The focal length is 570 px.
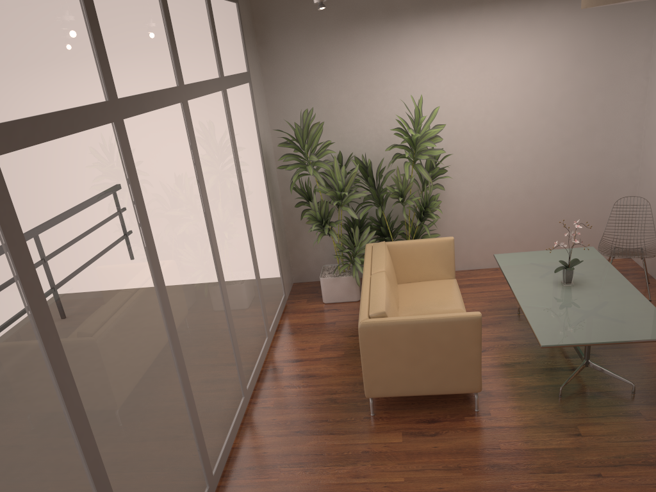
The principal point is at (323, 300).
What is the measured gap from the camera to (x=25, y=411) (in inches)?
77.3

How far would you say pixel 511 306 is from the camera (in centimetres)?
574

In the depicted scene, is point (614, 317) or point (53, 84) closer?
point (53, 84)

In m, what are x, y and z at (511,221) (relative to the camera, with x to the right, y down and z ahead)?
(2.15, -0.91, 6.47)

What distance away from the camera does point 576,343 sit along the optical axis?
3872 mm

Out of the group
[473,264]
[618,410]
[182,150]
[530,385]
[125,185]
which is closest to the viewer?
[125,185]

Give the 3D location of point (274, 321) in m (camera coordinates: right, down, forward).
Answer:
(-0.51, 0.21, 5.81)

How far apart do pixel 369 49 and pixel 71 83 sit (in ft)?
13.7

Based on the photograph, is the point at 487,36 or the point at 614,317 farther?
the point at 487,36

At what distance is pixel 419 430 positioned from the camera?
4.11 meters

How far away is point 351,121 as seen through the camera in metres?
6.19

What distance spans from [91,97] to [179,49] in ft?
4.44

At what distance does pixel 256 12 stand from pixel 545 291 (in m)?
4.01

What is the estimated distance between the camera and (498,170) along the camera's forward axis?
20.5 feet

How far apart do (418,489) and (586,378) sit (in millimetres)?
1802

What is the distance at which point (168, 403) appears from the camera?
3.13m

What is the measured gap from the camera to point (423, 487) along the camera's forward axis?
3575 millimetres

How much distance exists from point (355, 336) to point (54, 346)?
3.67m

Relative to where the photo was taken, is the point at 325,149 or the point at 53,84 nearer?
the point at 53,84

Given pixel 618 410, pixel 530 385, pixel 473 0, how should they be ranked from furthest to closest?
pixel 473 0 > pixel 530 385 > pixel 618 410

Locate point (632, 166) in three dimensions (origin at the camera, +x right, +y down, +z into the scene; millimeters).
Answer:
(3332, -1453, 6101)

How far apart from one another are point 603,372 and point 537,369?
50 centimetres

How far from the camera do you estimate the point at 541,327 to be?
13.5 ft
